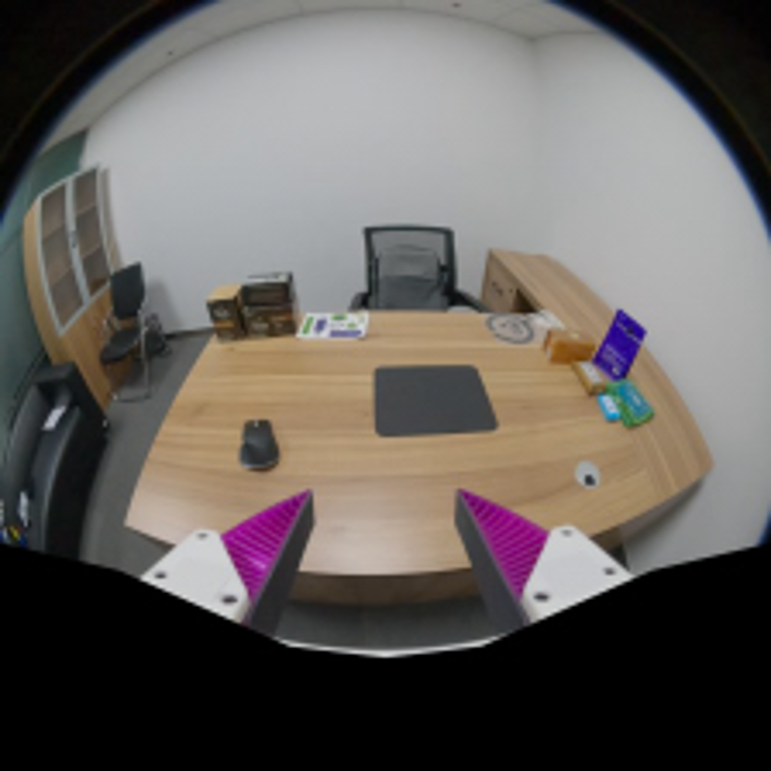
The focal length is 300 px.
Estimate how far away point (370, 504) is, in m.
0.476
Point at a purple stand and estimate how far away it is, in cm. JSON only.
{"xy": [621, 342], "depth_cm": 67.2}
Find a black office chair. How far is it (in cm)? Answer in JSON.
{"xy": [411, 263], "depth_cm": 121.3}
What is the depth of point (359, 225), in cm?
171.5
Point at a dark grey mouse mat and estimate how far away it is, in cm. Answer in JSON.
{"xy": [431, 400], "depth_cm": 64.9}
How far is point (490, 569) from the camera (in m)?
0.091
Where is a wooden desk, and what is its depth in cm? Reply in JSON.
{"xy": [345, 466], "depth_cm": 53.1}
